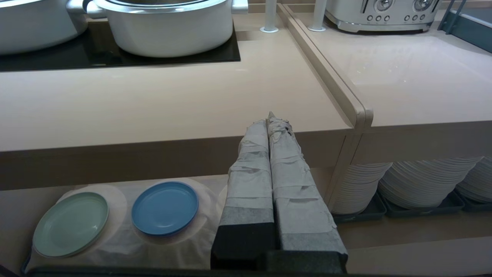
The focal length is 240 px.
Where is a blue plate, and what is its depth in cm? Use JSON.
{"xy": [164, 209], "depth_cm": 73.6}
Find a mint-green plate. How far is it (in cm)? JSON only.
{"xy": [70, 225], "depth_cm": 70.3}
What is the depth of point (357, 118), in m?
0.379
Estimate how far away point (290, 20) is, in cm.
72.6
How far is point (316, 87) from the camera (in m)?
0.484
